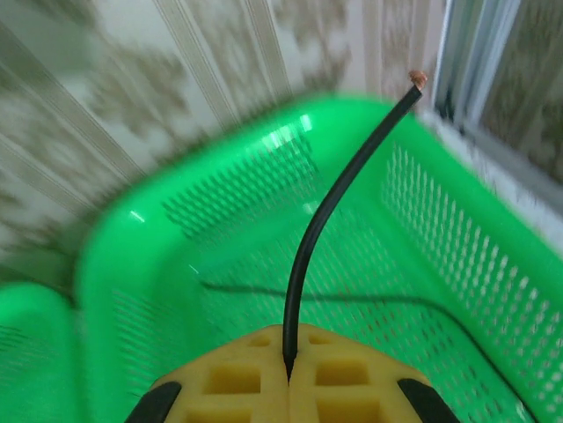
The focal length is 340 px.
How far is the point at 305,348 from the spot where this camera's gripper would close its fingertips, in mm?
18

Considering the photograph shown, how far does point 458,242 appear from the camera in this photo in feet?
0.758

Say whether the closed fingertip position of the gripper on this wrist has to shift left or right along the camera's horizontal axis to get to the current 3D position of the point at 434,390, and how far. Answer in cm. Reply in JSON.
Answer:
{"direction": "right", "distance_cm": 2.5}

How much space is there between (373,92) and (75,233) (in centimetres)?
30.7

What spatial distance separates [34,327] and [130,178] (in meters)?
0.136

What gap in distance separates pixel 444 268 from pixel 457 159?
0.284ft

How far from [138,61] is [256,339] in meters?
0.206

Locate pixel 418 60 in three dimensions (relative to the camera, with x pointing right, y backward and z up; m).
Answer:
(0.133, -0.338, 0.149)

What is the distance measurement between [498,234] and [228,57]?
211mm

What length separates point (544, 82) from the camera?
30.0 centimetres

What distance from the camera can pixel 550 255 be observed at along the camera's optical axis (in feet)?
0.585

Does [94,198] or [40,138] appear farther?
[94,198]

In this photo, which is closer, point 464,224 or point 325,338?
point 325,338

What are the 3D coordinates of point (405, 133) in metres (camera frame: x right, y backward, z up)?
(0.086, -0.244, 0.055)

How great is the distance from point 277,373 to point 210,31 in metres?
0.225

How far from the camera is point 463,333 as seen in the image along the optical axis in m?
0.249

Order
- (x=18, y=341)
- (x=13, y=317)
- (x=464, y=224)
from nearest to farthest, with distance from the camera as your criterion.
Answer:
(x=464, y=224), (x=13, y=317), (x=18, y=341)

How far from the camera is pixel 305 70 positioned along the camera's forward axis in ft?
0.937

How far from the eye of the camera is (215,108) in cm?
27.1

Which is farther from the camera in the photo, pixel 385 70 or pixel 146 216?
pixel 385 70

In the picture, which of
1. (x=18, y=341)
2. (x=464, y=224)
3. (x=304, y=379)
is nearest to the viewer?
(x=304, y=379)

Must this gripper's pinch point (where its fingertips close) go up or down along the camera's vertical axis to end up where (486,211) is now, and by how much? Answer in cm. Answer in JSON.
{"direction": "up", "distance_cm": 3.5}

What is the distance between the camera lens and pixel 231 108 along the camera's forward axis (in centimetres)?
27.9

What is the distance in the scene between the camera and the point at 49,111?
216 mm

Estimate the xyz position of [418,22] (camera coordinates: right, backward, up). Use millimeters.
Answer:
(120, -303, 168)

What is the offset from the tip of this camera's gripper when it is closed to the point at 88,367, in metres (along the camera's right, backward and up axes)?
(-0.119, -0.112, -0.058)

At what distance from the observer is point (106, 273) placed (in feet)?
0.805
